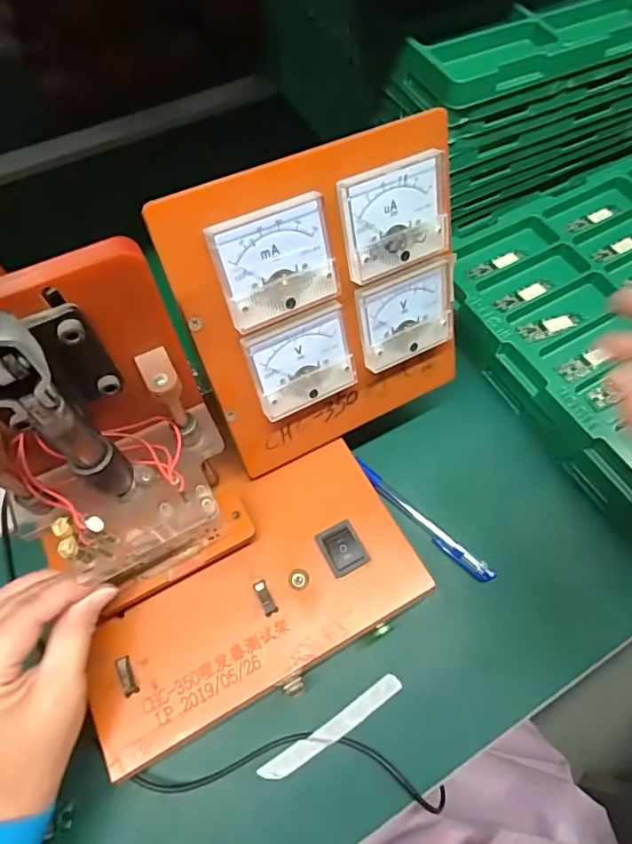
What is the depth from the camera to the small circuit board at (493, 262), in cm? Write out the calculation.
Edges: (467, 277), (522, 252)
Real size across the line of sight ≈ 5.7 cm
Apparent size = √((522 − 467)² + (277 − 252)²) = 60 px
Focal length ≈ 500 px
Distance from the camera = focal length × real size / apparent size = 500 × 5.7 / 60 = 47.5 cm
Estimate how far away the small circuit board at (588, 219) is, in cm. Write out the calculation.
Edges: (568, 230), (613, 210)
Real size across the line of sight ≈ 5.1 cm
Apparent size = √((613 − 568)² + (230 − 210)²) = 49 px
Distance from the camera = focal length × real size / apparent size = 500 × 5.1 / 49 = 52.0 cm
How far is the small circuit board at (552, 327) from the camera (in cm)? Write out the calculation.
Edges: (519, 335), (580, 320)
Real size across the line of sight ≈ 5.5 cm
Apparent size = √((580 − 519)² + (335 − 320)²) = 63 px
Distance from the camera = focal length × real size / apparent size = 500 × 5.5 / 63 = 43.7 cm
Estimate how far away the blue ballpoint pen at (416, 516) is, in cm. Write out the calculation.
Edges: (358, 465), (495, 578)
Real size across the line of sight ≈ 14.0 cm
Apparent size = √((495 − 358)² + (578 − 465)²) = 178 px
Distance from the camera = focal length × real size / apparent size = 500 × 14.0 / 178 = 39.3 cm
